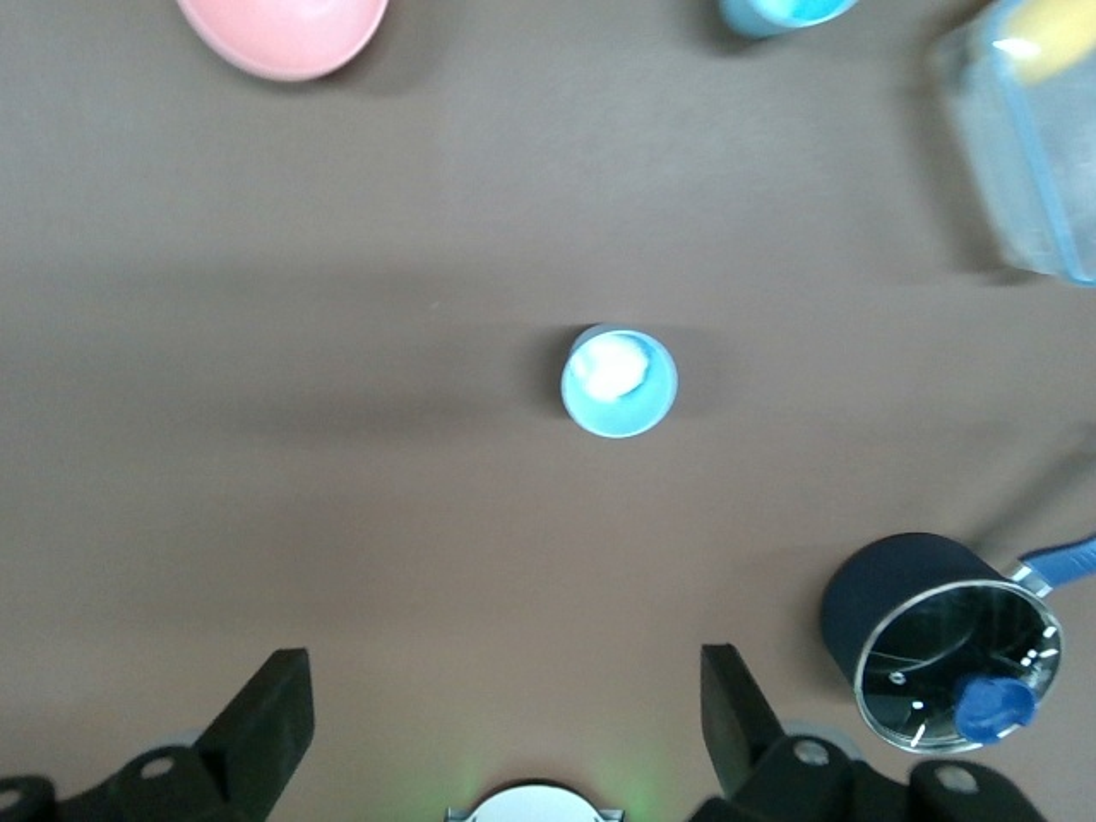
- width (the paler cup near <619, 382>) (centimetres): 8.5
